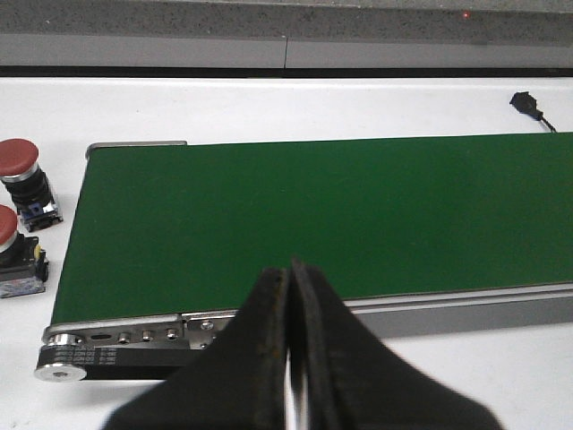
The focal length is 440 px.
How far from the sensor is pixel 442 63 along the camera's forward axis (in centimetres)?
56.5

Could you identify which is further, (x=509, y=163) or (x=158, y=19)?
(x=158, y=19)

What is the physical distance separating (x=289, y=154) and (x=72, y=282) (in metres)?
0.188

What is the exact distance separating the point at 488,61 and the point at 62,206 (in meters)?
0.524

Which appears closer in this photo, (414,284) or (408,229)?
(414,284)

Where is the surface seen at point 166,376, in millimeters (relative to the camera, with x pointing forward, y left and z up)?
(276, 76, -113)

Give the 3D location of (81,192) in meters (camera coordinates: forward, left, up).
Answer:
(0.330, 0.154, 0.002)

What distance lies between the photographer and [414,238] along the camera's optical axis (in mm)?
325

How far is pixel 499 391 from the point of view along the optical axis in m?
0.328

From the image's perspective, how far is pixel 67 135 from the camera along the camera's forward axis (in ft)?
1.505

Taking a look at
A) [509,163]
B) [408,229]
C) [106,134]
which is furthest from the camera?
[106,134]

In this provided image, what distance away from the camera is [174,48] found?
0.512 metres

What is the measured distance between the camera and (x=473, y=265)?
12.37 inches

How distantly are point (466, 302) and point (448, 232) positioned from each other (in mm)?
52

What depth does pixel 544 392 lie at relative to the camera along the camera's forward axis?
329 mm

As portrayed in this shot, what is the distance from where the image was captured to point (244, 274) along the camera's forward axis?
0.969 ft

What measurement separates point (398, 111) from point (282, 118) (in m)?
0.141

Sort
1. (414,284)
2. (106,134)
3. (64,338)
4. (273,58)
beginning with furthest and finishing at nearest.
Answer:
(273,58) > (106,134) > (414,284) > (64,338)

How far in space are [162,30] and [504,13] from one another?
0.385 m

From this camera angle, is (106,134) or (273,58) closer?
(106,134)

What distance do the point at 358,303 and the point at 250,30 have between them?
34.0 cm

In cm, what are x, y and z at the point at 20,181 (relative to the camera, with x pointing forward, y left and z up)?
(34.2, 20.6, 1.1)

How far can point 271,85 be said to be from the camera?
0.539 meters
